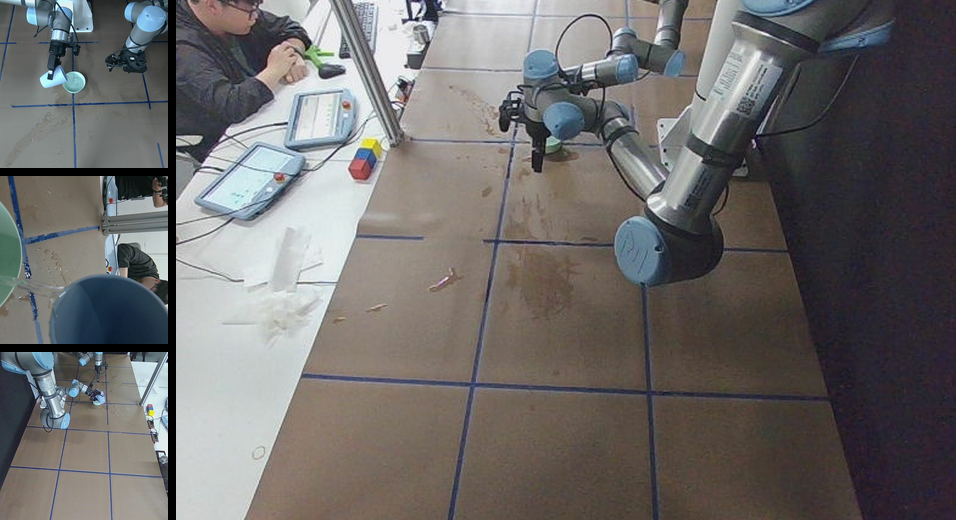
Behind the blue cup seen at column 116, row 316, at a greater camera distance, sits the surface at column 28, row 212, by 7.5 centimeters.
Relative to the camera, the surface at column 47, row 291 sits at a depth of 29.3 centimeters.
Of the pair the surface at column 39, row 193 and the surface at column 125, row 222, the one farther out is the surface at column 125, row 222.
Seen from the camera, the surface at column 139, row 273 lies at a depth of 135.4 centimeters.
